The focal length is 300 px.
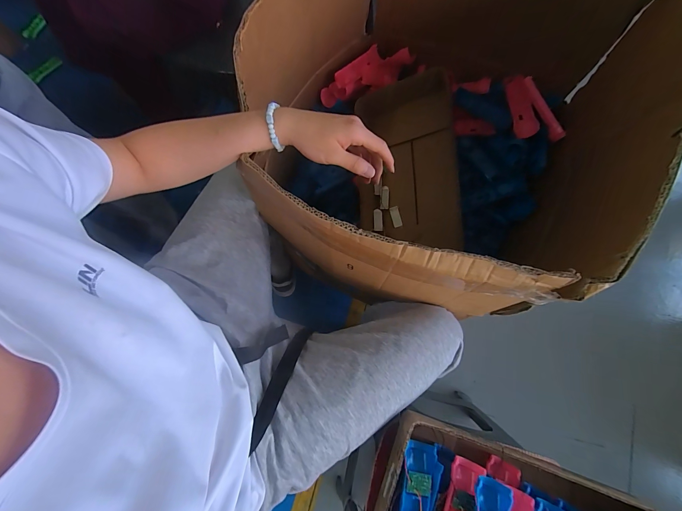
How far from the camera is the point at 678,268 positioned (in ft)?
3.738

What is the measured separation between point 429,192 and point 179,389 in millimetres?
633

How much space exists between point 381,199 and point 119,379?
64.0 centimetres

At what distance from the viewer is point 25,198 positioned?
0.677 ft

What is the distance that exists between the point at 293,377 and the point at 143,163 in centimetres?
35.9

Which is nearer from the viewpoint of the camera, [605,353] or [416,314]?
[416,314]

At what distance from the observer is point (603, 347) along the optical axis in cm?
130.2

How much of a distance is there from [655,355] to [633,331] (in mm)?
104

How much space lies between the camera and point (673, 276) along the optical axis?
1.152 metres

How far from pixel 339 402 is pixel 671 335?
1463 mm

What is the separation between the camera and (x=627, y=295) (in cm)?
124.6

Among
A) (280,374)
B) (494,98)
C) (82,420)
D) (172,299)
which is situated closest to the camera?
(82,420)

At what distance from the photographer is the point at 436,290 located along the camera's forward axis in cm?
43.9

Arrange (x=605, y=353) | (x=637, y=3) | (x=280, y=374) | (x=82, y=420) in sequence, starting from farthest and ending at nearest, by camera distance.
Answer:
(x=605, y=353) → (x=637, y=3) → (x=280, y=374) → (x=82, y=420)

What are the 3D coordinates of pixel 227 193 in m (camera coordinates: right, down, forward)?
(-0.229, -0.125, 0.600)

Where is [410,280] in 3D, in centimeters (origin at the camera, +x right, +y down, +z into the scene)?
(9.8, 3.5, 42.5)

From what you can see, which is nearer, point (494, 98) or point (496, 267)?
point (496, 267)

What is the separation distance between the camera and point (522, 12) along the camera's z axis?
0.610 m

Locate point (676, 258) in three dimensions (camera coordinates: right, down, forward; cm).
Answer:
(129.5, 1.2, 115.0)

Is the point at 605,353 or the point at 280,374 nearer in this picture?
the point at 280,374

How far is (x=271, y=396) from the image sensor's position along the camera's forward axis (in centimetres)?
42.5

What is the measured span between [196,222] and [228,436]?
0.370m

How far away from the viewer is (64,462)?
0.533ft
